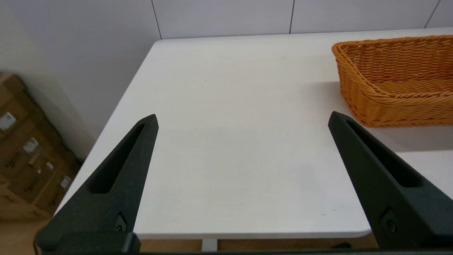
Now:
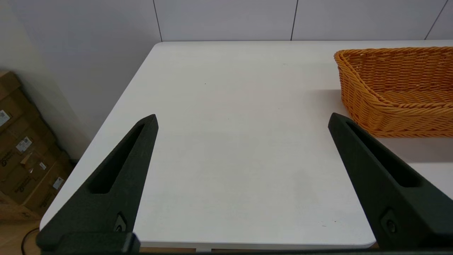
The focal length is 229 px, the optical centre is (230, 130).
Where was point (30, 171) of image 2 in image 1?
[38, 171]
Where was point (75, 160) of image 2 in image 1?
[81, 159]
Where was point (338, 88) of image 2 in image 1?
[337, 80]
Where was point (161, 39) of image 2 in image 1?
[160, 37]
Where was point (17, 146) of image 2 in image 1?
[25, 147]
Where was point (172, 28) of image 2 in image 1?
[171, 26]
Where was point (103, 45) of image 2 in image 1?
[104, 45]
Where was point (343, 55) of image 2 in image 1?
[341, 47]
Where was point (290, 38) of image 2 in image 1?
[289, 31]
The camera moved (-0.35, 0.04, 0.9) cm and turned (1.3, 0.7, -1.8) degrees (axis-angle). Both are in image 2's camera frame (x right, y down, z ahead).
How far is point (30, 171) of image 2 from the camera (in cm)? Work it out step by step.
Match in image 1: (38, 171)
Lens distortion: small
Corrected for the turn = (38, 171) rotated by (-1.3, -0.7, 1.8) degrees = (31, 171)
Shift in x = 31 - 30 = 1 px, too small to triangulate
Depth ≈ 87.1 cm
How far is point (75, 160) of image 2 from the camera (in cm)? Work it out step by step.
Match in image 1: (81, 159)
Lens distortion: small
Corrected for the turn = (81, 159) rotated by (-1.3, -0.7, 1.8) degrees = (76, 160)
Shift in x = 76 - 75 = 1 px, too small to triangulate
Depth ≈ 108.6 cm
